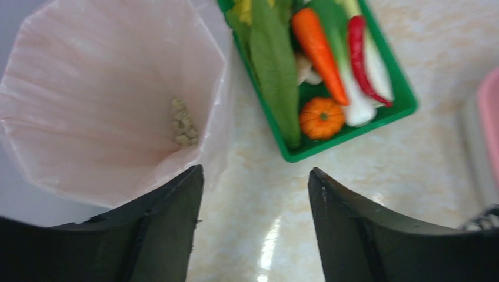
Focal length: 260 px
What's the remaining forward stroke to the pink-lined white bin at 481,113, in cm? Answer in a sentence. The axial distance from the jaws to the pink-lined white bin at 481,113 is 21.1 cm.
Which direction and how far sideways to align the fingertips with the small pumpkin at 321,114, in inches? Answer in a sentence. The left-right offset of the small pumpkin at 321,114 with respect to the end effector is 4.6 in right.
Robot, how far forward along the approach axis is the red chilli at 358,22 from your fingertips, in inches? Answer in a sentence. Ignoring sideways offset, the red chilli at 358,22 is ahead of the fingertips along the tool axis by 13.2 in.
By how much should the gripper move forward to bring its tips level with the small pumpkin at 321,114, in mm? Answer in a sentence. Counting only the direction the gripper points, the small pumpkin at 321,114 is ahead of the jaw tips by 240 mm.
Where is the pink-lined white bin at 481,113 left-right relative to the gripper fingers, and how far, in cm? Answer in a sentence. The side-to-side move that centers the gripper on the pink-lined white bin at 481,113 is 36.1 cm right.
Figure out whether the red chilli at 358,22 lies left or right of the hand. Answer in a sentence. The red chilli at 358,22 is positioned to the gripper's right.
